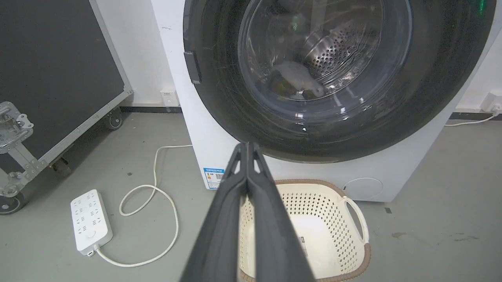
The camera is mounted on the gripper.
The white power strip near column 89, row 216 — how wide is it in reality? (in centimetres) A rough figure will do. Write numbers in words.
Eleven centimetres.
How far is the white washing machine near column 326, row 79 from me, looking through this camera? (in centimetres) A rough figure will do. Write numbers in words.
Forty-one centimetres.
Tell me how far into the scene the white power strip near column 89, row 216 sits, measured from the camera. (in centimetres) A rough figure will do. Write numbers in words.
Sixty-two centimetres.
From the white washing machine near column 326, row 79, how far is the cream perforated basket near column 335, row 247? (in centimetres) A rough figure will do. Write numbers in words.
Forty-four centimetres.
